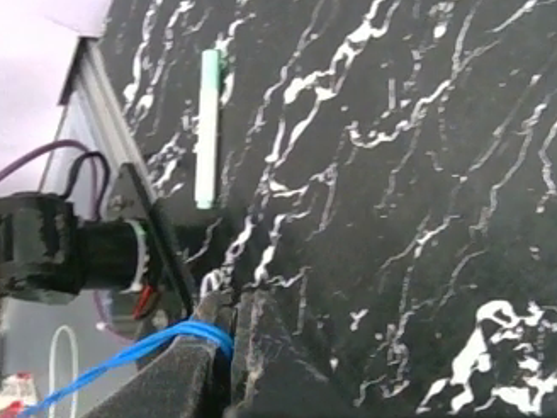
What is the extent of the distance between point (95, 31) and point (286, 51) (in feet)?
1.317

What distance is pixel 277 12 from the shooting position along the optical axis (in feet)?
1.684

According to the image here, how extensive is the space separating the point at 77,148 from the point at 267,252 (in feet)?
1.347

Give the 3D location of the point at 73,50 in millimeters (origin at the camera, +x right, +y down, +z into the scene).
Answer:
(-233, -181, 838)

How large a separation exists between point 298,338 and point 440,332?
0.402 feet

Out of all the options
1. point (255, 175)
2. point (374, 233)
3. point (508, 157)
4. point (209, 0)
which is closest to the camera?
point (508, 157)

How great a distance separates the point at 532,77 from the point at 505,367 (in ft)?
0.435

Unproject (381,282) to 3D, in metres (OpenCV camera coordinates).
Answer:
(0.057, 0.041, 0.407)

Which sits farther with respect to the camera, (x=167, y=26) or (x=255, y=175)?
(x=167, y=26)

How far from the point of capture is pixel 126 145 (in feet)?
2.388

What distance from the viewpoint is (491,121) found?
13.85 inches

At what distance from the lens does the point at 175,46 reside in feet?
2.118

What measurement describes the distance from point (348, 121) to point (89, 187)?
1.439ft

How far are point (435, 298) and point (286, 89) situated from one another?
19.3 cm

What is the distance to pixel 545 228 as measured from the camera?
323mm

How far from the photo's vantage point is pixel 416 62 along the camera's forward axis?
39.5cm

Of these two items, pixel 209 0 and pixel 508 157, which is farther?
pixel 209 0

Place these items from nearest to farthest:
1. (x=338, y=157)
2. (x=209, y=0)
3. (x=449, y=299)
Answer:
(x=449, y=299)
(x=338, y=157)
(x=209, y=0)

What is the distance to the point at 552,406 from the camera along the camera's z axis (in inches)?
12.34

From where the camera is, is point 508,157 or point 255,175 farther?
point 255,175

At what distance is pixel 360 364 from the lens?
1.368ft

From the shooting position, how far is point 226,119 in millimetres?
564

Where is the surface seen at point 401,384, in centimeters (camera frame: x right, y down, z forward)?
(6.5, 9.3, 38.9)
